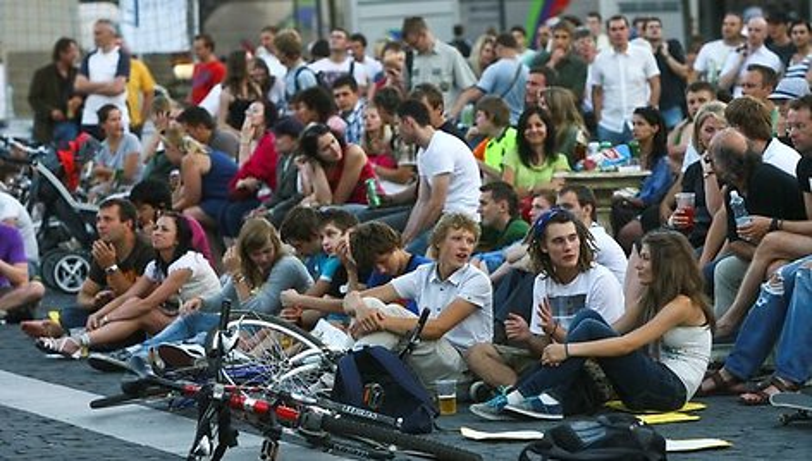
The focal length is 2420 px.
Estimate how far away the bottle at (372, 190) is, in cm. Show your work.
Endpoints: (369, 178), (376, 207)
Physical size ≈ 21.0 cm
Size in pixels = √((376 - 369)² + (207 - 178)²) = 30 px
Depth = focal length × physical size / size in pixels = 2420 × 21.0 / 30 = 1694.0 cm
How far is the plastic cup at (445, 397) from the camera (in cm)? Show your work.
Endpoints: (445, 379), (445, 415)
Physical size ≈ 18.7 cm
Size in pixels = 415 - 379 = 36 px
Depth = focal length × physical size / size in pixels = 2420 × 18.7 / 36 = 1257.1 cm
